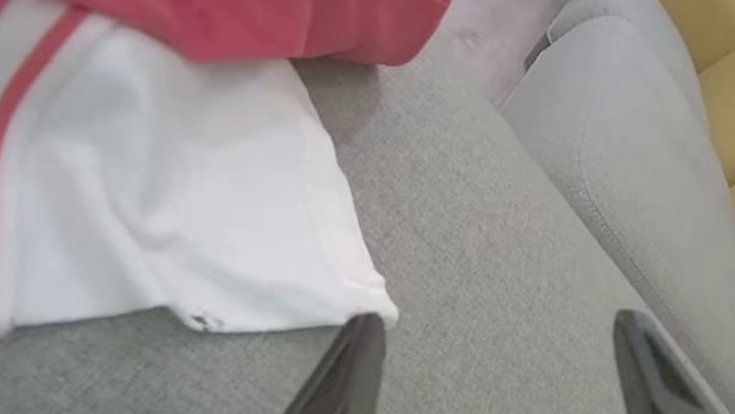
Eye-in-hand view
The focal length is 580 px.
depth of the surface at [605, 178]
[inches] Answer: 24.0 inches
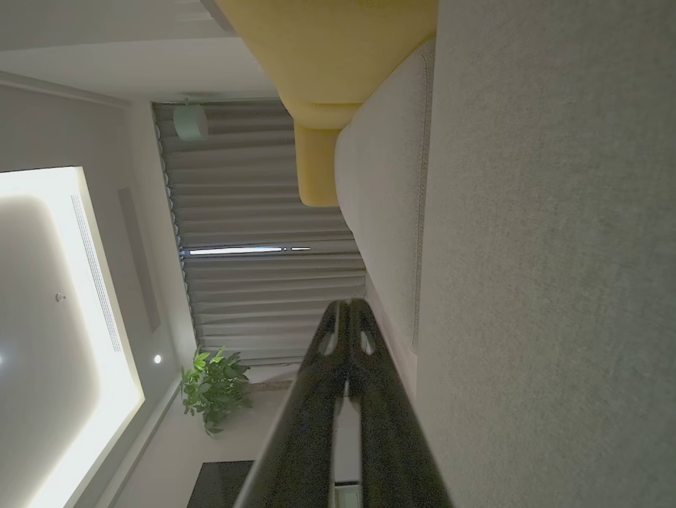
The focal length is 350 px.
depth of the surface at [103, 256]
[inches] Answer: 113.7 inches
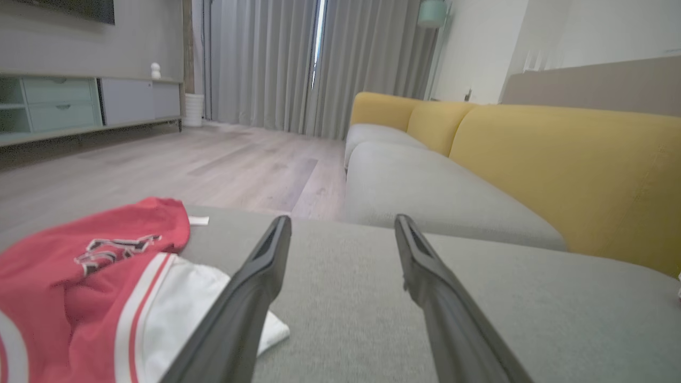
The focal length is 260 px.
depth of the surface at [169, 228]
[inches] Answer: 13.3 inches
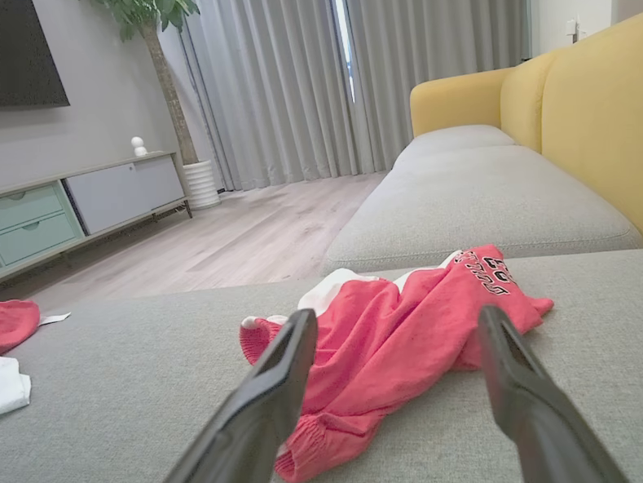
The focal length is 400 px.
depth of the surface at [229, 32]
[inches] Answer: 151.8 inches
